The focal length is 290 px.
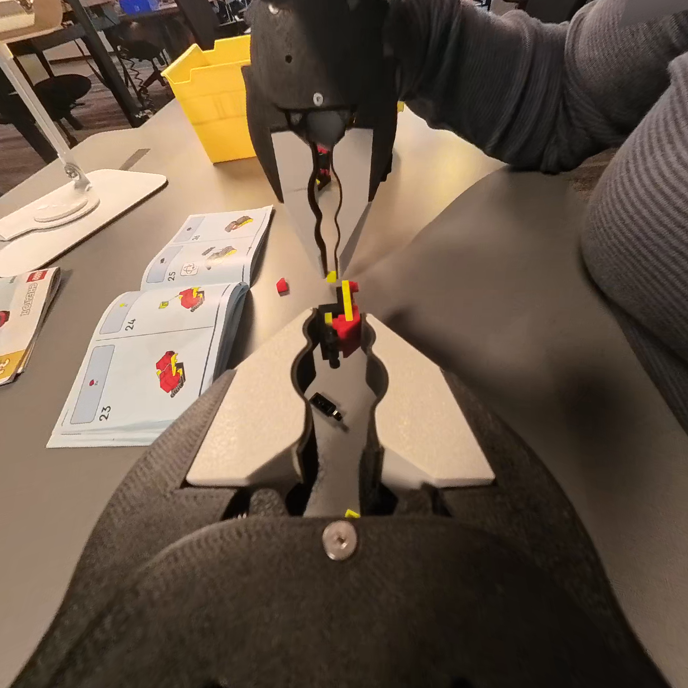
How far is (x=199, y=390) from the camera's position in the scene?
17.8cm

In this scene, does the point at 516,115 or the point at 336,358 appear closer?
the point at 336,358

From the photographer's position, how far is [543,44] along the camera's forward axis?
0.698 ft

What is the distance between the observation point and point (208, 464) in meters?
0.066

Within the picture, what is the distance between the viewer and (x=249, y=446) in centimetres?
7.1

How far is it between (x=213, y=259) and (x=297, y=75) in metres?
0.159

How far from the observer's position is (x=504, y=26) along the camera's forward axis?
211mm

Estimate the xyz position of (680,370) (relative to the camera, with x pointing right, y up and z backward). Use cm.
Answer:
(17.9, -1.4, -15.4)

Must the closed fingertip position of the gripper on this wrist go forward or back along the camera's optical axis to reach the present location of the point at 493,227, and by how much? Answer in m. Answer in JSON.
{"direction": "forward", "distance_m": 0.119}

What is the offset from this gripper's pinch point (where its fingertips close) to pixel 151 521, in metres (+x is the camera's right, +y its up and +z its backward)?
(-0.038, -0.050, 0.096)

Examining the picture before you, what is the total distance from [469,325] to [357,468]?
0.126 meters

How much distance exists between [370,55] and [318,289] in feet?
0.477

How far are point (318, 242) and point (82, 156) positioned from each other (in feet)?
1.900

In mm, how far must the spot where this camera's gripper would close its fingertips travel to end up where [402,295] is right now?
95

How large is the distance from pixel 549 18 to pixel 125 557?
138.8 centimetres

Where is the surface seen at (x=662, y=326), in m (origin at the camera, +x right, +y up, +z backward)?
(0.168, 0.009, -0.152)

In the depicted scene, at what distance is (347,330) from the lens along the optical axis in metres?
0.129

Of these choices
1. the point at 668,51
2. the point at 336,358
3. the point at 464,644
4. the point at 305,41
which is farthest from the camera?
the point at 668,51

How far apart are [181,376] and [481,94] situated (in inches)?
12.25

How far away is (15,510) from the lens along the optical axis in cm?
16.0

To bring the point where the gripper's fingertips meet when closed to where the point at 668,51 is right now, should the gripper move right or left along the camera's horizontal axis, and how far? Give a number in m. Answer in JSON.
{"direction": "right", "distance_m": 0.208}

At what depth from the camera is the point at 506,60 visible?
0.216 metres

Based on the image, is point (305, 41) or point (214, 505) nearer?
point (214, 505)

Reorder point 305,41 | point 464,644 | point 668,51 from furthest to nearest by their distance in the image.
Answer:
point 668,51 → point 305,41 → point 464,644

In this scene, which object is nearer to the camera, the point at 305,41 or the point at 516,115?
the point at 305,41

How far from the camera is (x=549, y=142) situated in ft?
0.816

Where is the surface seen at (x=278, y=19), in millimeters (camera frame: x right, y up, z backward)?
(-34, 169, -151)
